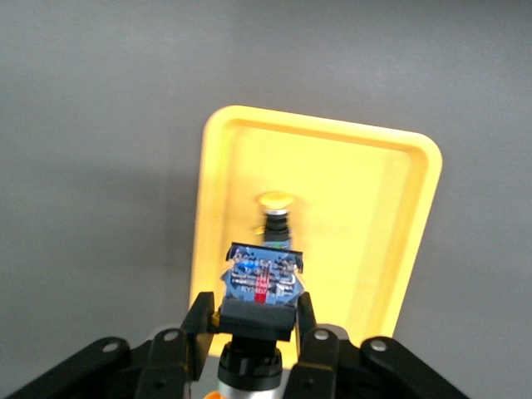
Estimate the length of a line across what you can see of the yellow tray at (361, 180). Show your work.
Actual size ≈ 26.5 cm
Opposite edges: (197, 207), (418, 244)
Size in pixels = √((418 − 197)² + (244 − 207)²) = 224 px
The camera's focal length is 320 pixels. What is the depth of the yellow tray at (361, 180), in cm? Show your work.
Depth = focal length × actual size / size in pixels = 320 × 26.5 / 224 = 37.9 cm
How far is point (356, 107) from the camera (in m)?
0.37
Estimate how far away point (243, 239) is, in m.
0.42
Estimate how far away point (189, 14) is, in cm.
35.8
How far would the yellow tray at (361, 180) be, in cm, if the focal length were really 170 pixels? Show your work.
Depth = focal length × actual size / size in pixels = 170 × 26.5 / 224 = 20.1 cm
